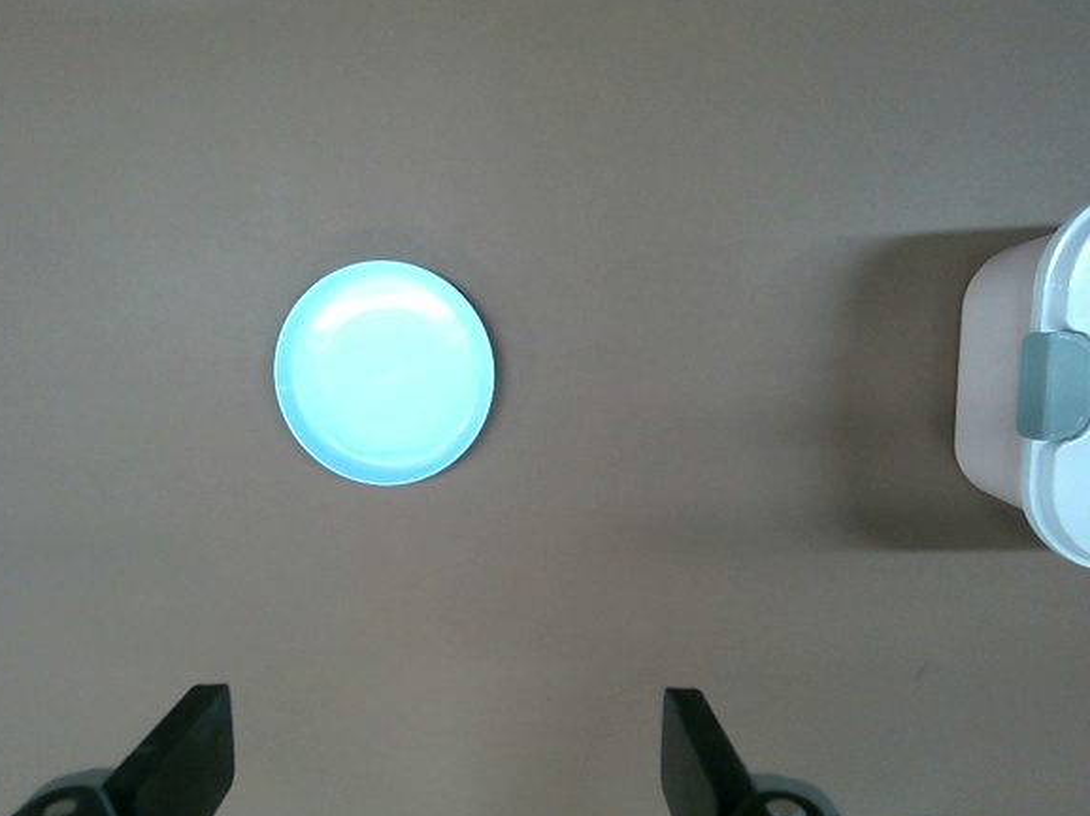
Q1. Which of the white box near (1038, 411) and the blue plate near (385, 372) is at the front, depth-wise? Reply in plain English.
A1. Should be the white box.

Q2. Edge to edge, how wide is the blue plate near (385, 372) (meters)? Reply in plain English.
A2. About 0.185 m, judging by the image.

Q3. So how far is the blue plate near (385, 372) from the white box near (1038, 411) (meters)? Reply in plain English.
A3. I'd say 0.458 m.

